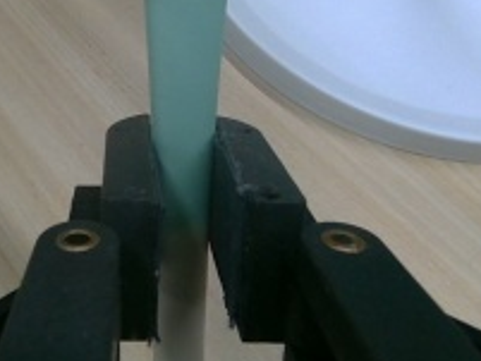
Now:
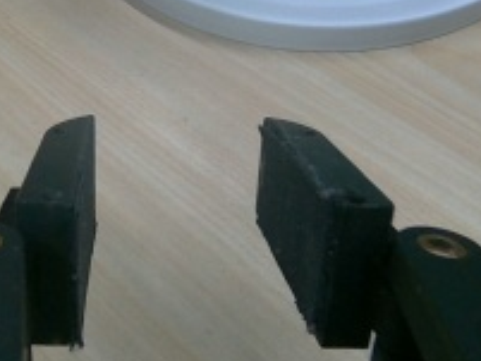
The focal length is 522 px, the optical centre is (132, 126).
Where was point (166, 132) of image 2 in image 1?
hidden
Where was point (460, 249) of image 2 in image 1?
on the gripper
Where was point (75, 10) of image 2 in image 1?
hidden
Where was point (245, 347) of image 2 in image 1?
out of view
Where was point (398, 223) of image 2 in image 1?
out of view
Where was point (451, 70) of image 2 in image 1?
out of view
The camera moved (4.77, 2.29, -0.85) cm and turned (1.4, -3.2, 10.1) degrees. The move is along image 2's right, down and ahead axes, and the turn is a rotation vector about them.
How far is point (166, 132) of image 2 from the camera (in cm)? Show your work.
Match in image 1: hidden, so can't triangulate
Depth by eye ≈ 17.8 cm
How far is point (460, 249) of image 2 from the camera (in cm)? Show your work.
Match in image 1: it moves with the camera, so can't triangulate
Depth by eye ≈ 6.7 cm
